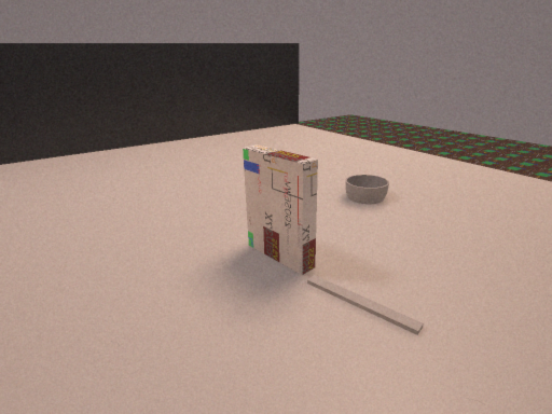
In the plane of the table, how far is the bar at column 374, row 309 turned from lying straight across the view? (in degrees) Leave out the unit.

41

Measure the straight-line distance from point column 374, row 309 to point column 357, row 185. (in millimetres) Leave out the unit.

260

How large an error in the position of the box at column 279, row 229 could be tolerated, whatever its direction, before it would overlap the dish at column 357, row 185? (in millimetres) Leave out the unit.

151

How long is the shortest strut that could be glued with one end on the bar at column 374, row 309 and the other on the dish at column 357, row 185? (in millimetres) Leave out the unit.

179

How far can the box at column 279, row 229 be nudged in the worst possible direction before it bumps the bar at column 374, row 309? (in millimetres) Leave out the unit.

10

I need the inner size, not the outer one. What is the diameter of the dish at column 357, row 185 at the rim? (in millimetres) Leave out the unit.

53

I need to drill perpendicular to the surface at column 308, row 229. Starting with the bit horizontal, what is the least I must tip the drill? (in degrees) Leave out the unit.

0

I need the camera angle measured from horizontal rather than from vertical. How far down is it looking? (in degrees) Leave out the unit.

23

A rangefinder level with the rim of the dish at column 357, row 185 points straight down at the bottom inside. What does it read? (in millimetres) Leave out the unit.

21

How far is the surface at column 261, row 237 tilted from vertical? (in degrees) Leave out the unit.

0

